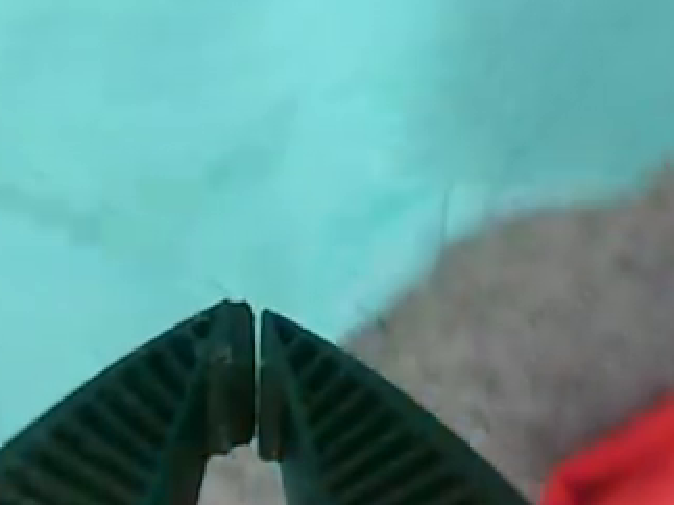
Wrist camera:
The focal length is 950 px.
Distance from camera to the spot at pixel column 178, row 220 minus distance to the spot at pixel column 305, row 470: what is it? 4.1 inches
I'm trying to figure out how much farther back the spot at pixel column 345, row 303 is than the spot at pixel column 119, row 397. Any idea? 4.2 inches
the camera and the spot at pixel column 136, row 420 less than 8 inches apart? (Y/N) Y
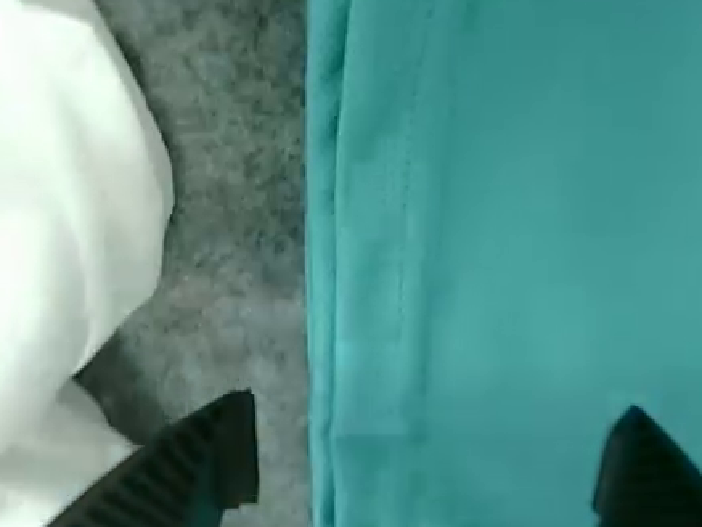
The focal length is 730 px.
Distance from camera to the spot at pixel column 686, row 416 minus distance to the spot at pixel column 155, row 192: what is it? 1.5 inches
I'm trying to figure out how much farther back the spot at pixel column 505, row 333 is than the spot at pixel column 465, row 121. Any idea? 0.8 inches
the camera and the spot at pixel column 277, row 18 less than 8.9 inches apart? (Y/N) Y
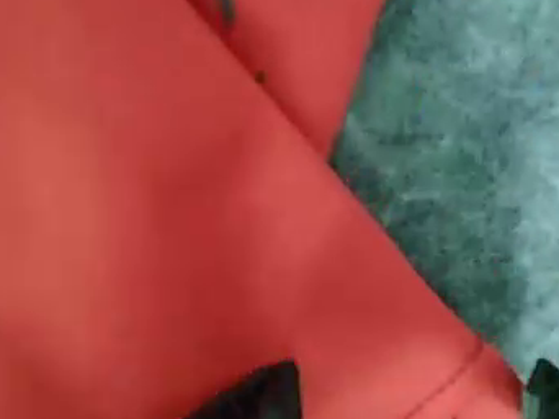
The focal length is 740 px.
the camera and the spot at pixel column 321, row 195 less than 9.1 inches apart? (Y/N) Y
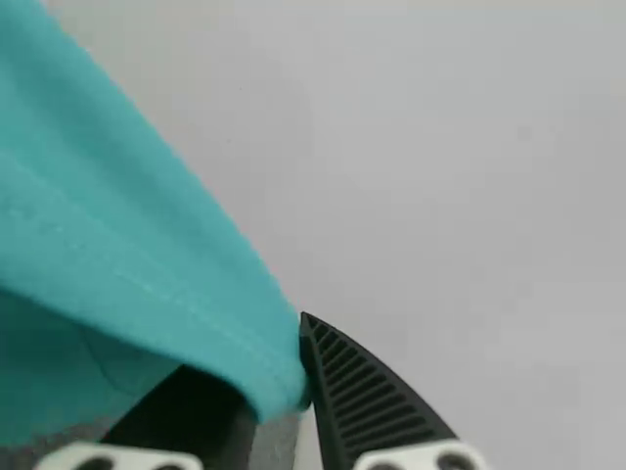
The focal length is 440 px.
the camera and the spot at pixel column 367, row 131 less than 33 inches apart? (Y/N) Y
